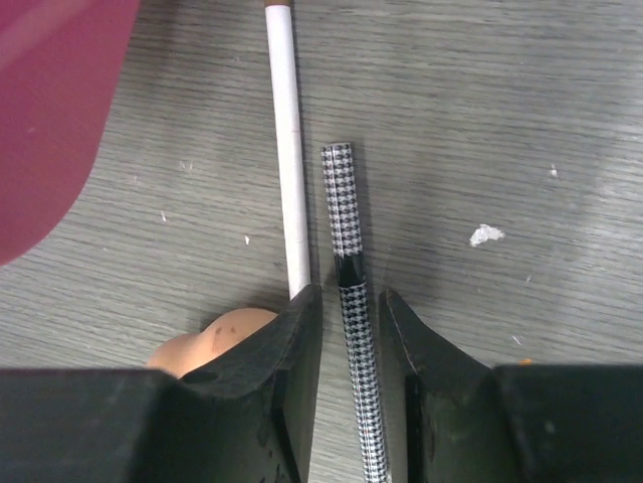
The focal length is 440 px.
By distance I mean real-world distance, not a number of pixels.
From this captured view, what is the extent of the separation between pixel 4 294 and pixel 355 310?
6.57 inches

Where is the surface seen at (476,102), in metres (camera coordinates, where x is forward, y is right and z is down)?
(0.124, 0.046, -0.041)

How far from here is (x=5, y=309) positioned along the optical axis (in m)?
0.211

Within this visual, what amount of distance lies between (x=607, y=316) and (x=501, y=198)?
0.164ft

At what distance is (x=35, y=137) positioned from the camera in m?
0.094

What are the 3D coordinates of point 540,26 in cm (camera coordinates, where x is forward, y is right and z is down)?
(11.4, 6.0, -5.9)

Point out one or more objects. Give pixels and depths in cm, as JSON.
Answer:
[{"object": "white pencil", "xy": [287, 150], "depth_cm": 14.2}, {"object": "thin black-and-white checked pencil", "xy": [348, 220], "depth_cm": 14.1}, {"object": "peach sponge", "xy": [199, 346], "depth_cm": 15.5}]

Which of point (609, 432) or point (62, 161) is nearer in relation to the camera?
point (609, 432)

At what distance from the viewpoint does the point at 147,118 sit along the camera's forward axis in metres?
0.161

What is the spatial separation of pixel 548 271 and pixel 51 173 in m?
0.137

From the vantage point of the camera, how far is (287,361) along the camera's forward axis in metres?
0.086

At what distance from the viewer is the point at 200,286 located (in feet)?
0.569

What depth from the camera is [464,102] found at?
12.6cm

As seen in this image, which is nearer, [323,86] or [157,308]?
[323,86]

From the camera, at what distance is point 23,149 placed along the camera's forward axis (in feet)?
0.302

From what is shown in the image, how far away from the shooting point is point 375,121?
0.135 m

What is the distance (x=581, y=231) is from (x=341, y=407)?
0.107 meters

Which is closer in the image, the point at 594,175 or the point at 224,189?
the point at 594,175
